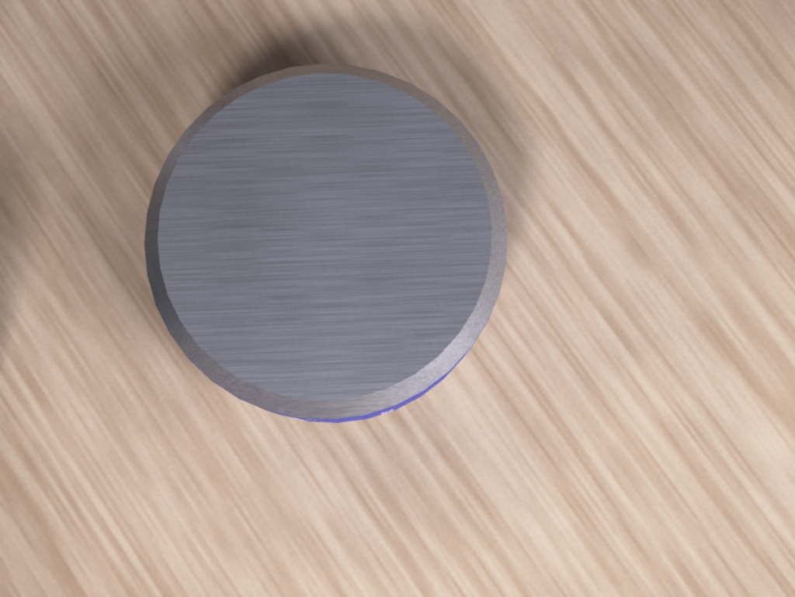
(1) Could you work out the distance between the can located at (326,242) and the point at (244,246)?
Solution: Roughly 1.9cm
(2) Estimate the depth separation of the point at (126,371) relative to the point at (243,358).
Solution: Roughly 3.4cm
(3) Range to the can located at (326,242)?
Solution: Roughly 22.5cm
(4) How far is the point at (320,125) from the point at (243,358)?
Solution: Roughly 5.7cm
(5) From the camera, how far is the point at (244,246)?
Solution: Roughly 22.5cm
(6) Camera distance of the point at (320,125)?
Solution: Roughly 22.9cm
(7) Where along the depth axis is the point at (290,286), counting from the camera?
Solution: Roughly 22.4cm
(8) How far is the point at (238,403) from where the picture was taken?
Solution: Roughly 25.4cm
